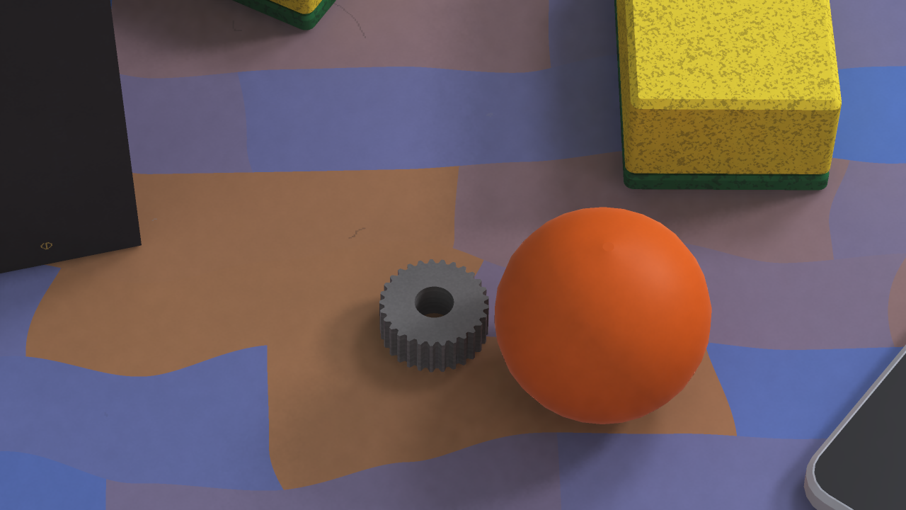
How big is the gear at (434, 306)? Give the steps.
True size ≈ 3.1 cm
Opposite edges: (434, 261), (434, 370)
Size in the image = 370 − 261 = 109 px
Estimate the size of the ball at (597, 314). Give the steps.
True size ≈ 5.6 cm
Opposite edges: (495, 304), (710, 326)
Size in the image = √((710 − 495)² + (326 − 304)²) = 216 px
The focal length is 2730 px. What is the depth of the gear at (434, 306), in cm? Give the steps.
Depth = focal length × true size ÷ size in the image = 2730 × 3.1 ÷ 109 = 77.6 cm
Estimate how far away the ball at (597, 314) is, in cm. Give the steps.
Depth = focal length × true size ÷ size in the image = 2730 × 5.6 ÷ 216 = 70.8 cm
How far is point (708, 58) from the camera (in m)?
0.760
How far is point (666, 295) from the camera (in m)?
0.691
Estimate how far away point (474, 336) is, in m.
0.733
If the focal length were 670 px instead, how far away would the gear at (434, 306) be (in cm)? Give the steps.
Depth = focal length × true size ÷ size in the image = 670 × 3.1 ÷ 109 = 19.1 cm
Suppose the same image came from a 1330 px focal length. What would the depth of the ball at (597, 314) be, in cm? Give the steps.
Depth = focal length × true size ÷ size in the image = 1330 × 5.6 ÷ 216 = 34.5 cm
